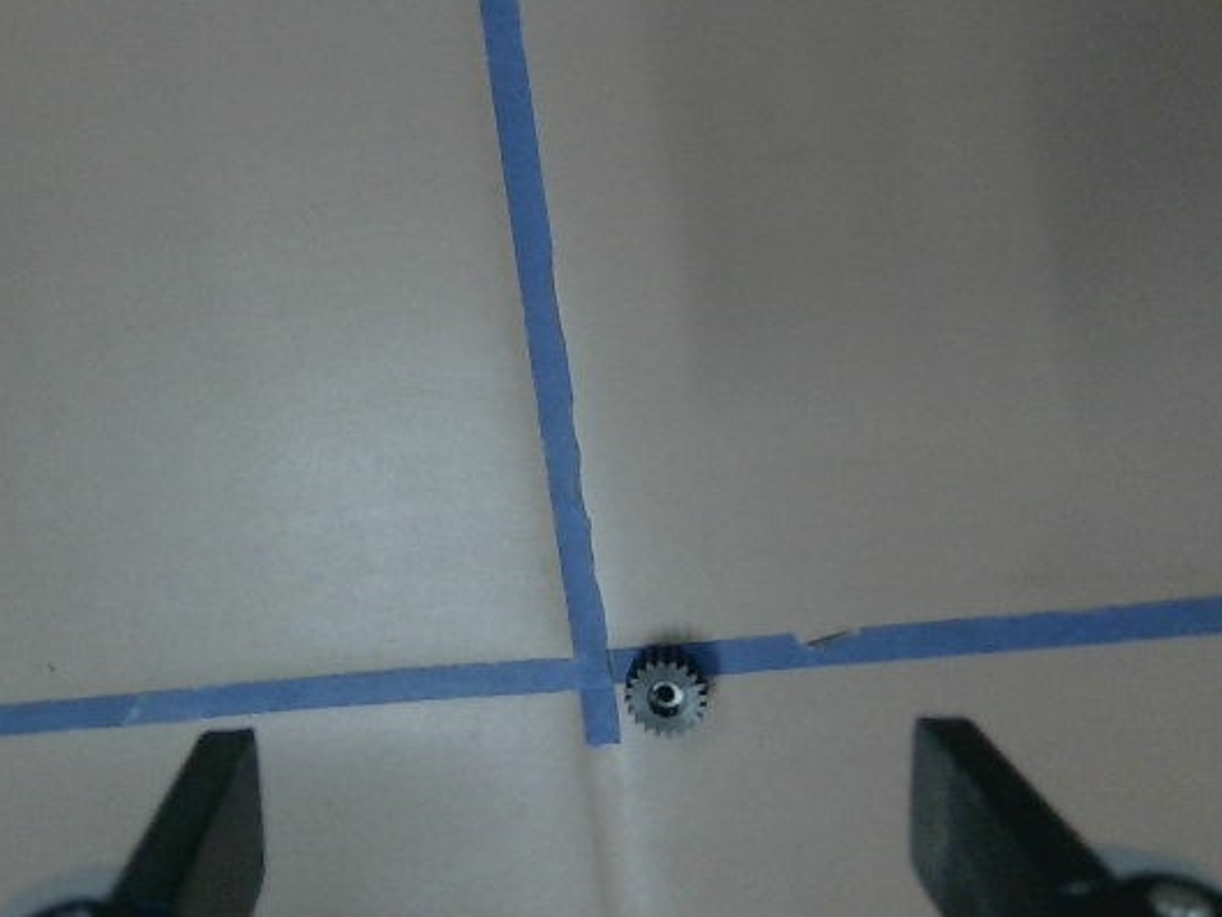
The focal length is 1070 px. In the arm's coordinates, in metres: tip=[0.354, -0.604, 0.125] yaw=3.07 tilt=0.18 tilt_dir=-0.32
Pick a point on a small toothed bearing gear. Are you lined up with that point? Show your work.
Small toothed bearing gear: pixel (666, 691)
Going straight down, the gripper lands at: (628, 542)
Gap right in the picture ≈ 0.010 m
Gap up in the picture ≈ -0.040 m
Picture right, in the arm's axes = (cos(yaw), sin(yaw)) = (cos(3.07), sin(3.07)) = (-0.997, 0.072)
Picture up, in the arm's axes = (-sin(yaw), cos(yaw)) = (-0.072, -0.997)
Move = gap right * picture right + gap up * picture up = 0.010 * (-0.997, 0.072) + (-0.040) * (-0.072, -0.997) = (-0.007, 0.041) m
Target = tip + move = (0.354, -0.604) + (-0.007, 0.041) = (0.347, -0.563) m
Length of the move = sqrt((-0.007)^2 + 0.041^2) = 0.042 m
Lined up (within 0.02 m)? 0.042 >= 0.02, so no
